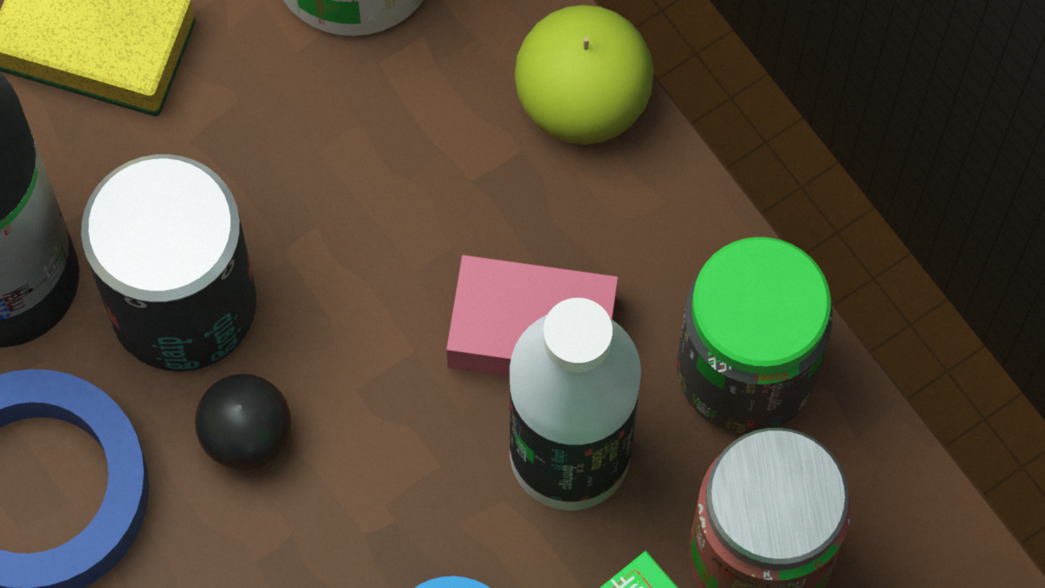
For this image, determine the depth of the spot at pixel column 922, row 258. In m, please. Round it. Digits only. 2.4
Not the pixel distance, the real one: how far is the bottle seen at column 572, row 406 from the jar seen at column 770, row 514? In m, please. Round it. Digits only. 0.1
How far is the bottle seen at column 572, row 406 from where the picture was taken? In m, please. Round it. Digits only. 1.4
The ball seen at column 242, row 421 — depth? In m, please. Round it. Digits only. 1.5
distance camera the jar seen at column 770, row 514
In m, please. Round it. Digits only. 1.4
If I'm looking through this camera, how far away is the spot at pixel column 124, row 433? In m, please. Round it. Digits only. 1.5
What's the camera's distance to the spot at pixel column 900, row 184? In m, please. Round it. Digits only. 2.4
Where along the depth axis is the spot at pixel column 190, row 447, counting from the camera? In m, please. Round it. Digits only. 1.5
